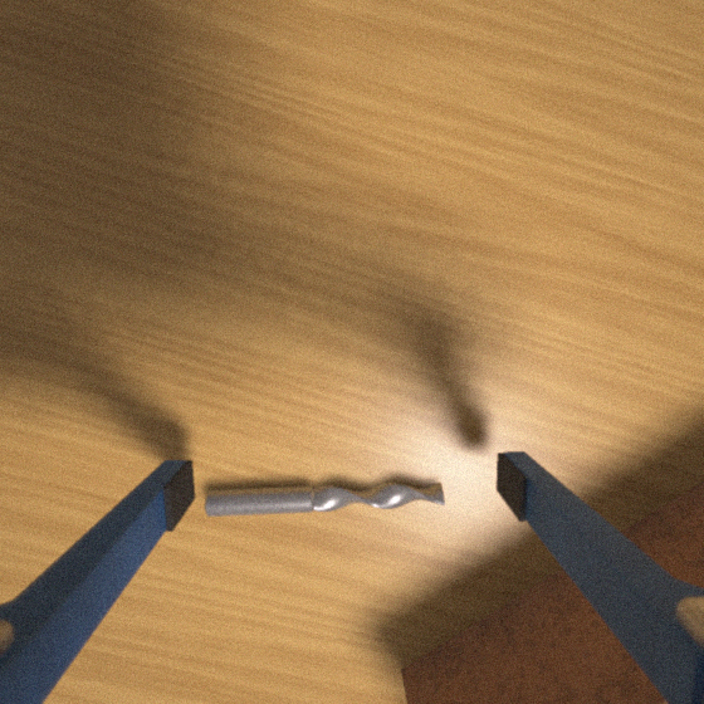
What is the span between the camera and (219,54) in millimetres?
119

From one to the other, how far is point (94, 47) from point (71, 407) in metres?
0.097

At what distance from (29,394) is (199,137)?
8.6cm

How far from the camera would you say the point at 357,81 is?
0.399 feet

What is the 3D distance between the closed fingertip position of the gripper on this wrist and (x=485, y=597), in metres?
0.065

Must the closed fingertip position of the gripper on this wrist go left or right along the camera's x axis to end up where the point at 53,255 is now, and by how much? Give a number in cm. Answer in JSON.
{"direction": "left", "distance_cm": 8.0}

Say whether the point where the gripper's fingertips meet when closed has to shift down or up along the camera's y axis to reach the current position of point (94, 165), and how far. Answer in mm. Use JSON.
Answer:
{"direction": "up", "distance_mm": 83}

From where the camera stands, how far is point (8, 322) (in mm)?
124

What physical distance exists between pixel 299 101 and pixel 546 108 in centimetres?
6.8

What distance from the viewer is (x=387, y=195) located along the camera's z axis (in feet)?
0.411

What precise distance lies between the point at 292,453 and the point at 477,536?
6.2cm

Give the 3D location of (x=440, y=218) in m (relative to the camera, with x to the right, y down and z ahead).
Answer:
(0.025, -0.038, 0.127)

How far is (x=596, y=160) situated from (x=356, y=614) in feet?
0.498

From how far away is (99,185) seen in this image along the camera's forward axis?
0.399ft

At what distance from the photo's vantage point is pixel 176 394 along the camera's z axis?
5.07 inches

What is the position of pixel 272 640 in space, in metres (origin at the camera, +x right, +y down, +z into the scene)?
(-0.025, 0.089, 0.138)

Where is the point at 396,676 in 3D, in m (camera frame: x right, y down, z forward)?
(0.014, 0.103, 0.142)

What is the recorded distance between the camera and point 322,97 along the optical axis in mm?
122

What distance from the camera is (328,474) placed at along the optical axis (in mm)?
133

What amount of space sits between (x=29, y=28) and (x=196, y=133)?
0.161ft

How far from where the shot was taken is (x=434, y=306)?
12.9cm

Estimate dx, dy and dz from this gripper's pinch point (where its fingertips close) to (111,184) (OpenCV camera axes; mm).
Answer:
(-64, -78, 2)
